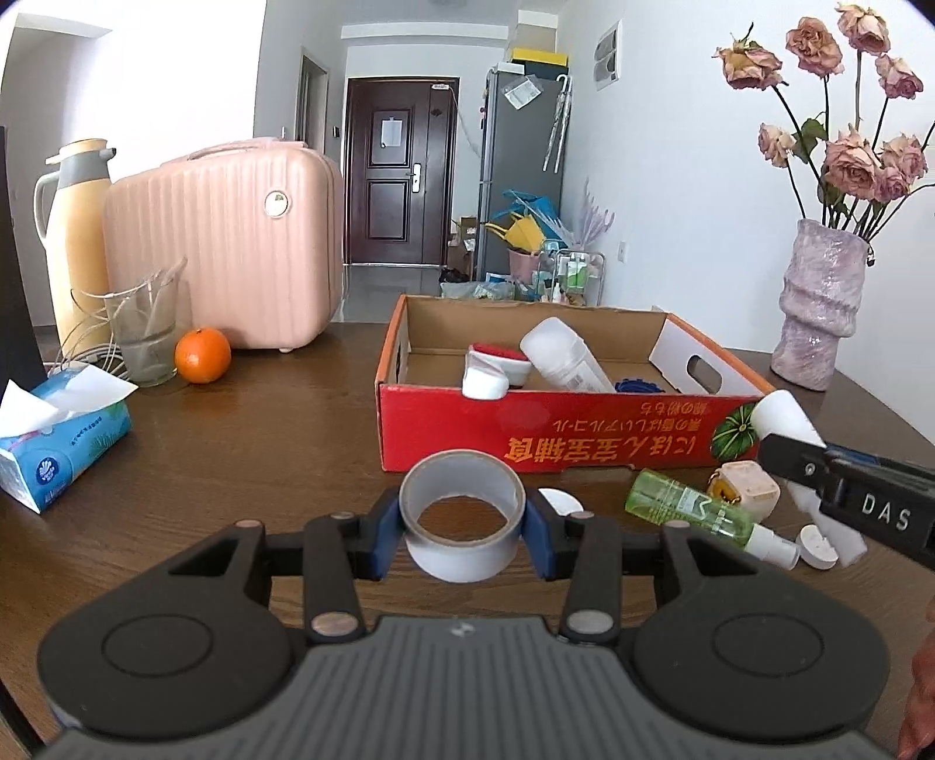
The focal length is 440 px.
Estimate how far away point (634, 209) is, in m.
1.619
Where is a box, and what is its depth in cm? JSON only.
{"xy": [540, 428], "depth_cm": 29.1}
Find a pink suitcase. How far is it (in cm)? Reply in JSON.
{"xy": [255, 212], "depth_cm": 39.3}
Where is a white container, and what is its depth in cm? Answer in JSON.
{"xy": [553, 346], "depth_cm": 34.5}
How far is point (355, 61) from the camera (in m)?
3.514
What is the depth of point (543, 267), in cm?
218.3
